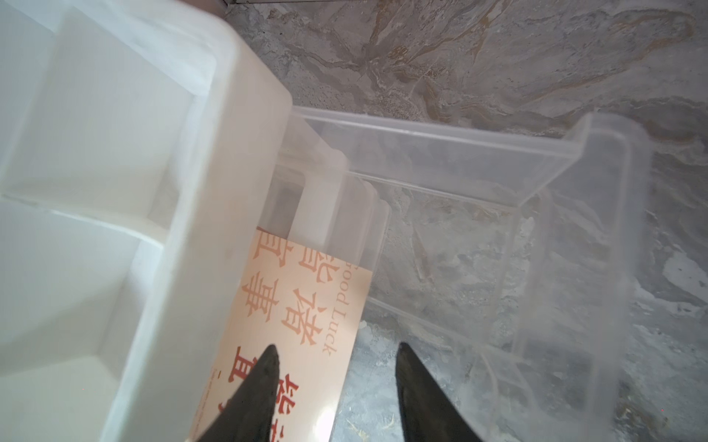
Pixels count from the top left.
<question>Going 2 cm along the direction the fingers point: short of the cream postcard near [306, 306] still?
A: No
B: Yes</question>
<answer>B</answer>
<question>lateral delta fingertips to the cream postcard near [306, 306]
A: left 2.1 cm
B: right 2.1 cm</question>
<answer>A</answer>
